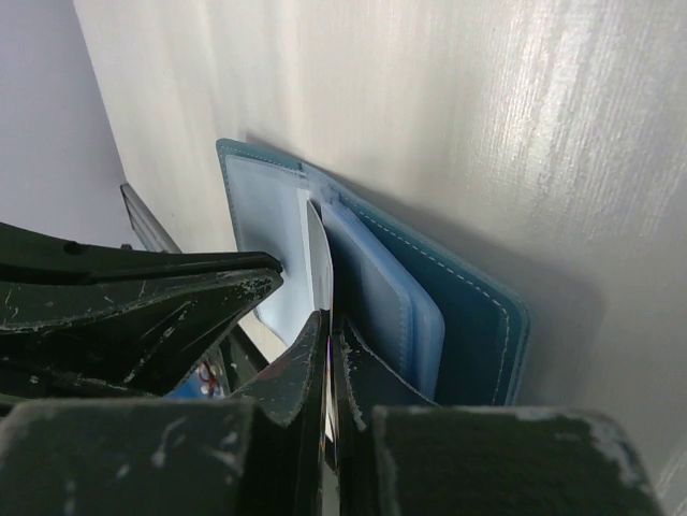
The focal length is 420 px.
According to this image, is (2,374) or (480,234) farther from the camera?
(2,374)

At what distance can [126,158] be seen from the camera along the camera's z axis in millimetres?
514

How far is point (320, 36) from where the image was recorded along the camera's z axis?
0.121 m

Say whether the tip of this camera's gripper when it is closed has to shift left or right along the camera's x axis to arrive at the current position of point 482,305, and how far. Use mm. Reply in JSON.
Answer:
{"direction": "right", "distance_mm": 36}

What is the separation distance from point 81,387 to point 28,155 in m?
0.529

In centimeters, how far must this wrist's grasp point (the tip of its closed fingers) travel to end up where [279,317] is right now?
7.0

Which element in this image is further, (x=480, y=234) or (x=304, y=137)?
(x=304, y=137)

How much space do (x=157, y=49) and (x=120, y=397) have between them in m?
0.208

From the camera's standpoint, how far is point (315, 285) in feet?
0.564

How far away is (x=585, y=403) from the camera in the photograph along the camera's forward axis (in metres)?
0.088

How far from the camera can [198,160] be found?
0.263 m

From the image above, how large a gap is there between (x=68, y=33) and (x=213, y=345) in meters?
0.536

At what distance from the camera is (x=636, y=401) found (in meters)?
0.078

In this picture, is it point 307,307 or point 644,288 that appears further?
point 307,307

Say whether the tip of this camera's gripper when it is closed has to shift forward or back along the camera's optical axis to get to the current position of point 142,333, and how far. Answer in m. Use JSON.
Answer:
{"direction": "forward", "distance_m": 0.024}

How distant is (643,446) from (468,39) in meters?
0.086

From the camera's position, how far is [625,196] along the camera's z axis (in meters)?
0.069

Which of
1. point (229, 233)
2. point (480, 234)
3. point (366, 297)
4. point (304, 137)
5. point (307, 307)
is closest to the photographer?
point (480, 234)

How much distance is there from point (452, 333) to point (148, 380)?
0.138 m

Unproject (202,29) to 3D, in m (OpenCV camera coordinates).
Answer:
(-0.064, -0.106, 0.190)

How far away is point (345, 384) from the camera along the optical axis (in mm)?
84

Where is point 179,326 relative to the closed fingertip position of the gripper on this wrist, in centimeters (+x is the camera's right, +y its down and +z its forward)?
(-6.6, 0.7, 3.0)

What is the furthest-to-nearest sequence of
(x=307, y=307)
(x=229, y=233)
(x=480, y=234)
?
(x=229, y=233), (x=307, y=307), (x=480, y=234)

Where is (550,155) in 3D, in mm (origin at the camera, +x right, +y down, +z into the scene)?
(38, -20, 77)

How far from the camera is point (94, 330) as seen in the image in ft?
0.531

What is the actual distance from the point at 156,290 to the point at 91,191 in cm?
54.6

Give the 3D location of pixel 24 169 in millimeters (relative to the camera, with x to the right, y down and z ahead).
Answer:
(-423, -122, 551)
